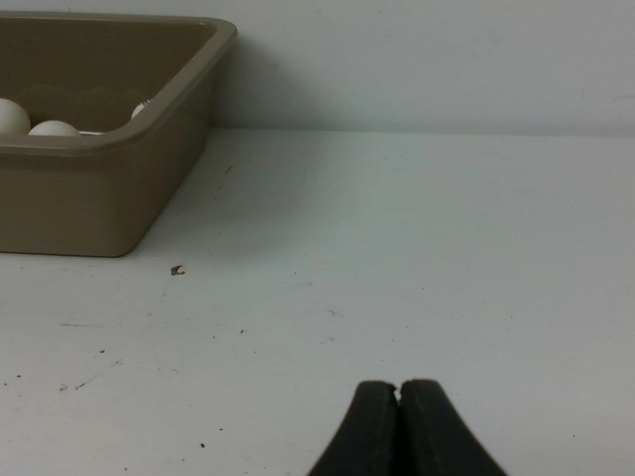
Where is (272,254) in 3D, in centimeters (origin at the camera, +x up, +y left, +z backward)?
(-1.1, 2.8, -44.7)

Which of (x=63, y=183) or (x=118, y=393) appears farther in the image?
(x=63, y=183)

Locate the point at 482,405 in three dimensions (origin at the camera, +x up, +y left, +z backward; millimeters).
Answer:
(-79, -78, -330)

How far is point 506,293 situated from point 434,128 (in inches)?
9.05

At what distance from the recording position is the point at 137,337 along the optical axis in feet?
1.268

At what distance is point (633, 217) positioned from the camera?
46.3 centimetres

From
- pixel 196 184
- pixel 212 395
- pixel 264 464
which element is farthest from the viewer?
pixel 196 184

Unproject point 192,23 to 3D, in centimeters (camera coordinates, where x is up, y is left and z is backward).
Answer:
(16.1, 9.3, -54.6)

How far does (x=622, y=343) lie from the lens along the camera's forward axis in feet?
1.185

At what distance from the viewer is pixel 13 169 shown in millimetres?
403

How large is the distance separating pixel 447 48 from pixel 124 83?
0.255 meters

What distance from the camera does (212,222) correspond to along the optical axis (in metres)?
0.482

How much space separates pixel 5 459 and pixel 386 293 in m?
0.206

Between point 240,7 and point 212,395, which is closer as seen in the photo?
point 212,395

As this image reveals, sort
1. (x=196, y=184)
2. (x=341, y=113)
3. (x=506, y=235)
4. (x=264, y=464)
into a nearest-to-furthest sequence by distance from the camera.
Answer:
(x=264, y=464) < (x=506, y=235) < (x=196, y=184) < (x=341, y=113)

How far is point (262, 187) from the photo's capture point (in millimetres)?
523

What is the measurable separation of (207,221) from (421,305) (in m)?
0.167

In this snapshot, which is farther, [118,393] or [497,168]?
[497,168]

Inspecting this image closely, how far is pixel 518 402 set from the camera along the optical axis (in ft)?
1.085

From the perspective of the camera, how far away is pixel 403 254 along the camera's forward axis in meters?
0.440

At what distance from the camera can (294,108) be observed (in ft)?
1.975

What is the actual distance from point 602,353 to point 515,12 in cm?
29.2

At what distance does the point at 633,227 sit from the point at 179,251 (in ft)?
0.967
